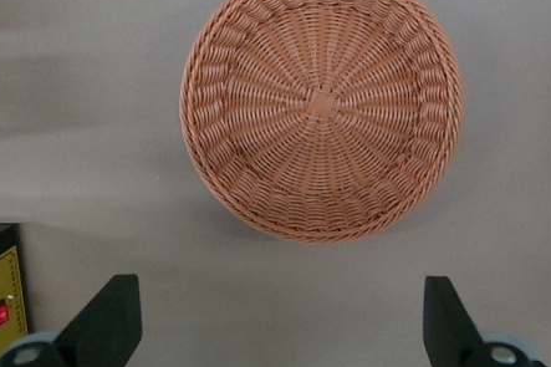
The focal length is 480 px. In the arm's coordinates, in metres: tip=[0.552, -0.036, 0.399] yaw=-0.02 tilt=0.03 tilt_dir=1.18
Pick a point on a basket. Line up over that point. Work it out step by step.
Basket: at (321, 100)
Where the gripper would land: (305, 127)
Gap right in the image ≈ 0.017 m
Gap up in the image ≈ 0.031 m
Image right, in the arm's axes = (cos(yaw), sin(yaw)) = (cos(-0.02), sin(-0.02)) = (1.000, -0.020)
Image up, in the arm's axes = (-sin(yaw), cos(yaw)) = (0.020, 1.000)
Move = gap right × image right + gap up × image up = 0.017 × (1.000, -0.020) + 0.031 × (0.020, 1.000) = (0.018, 0.031) m
New position = tip + move = (0.552, -0.036) + (0.018, 0.031) = (0.570, -0.005) m
Distance to move = √(0.018² + 0.031²) = 0.036 m
Lined up to begin with (within 0.02 m)? 0.036 ≥ 0.02, so no
